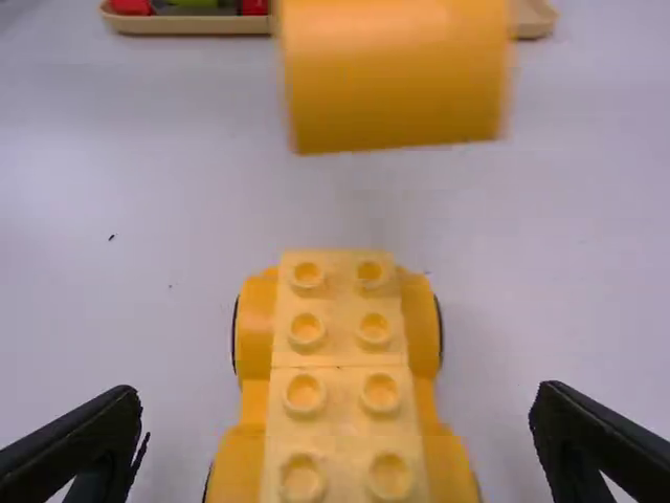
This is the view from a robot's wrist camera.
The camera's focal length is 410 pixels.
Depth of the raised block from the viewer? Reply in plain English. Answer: It's about 60 millimeters away.
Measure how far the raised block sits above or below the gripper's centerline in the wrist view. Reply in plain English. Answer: Estimate: 71 millimeters up.
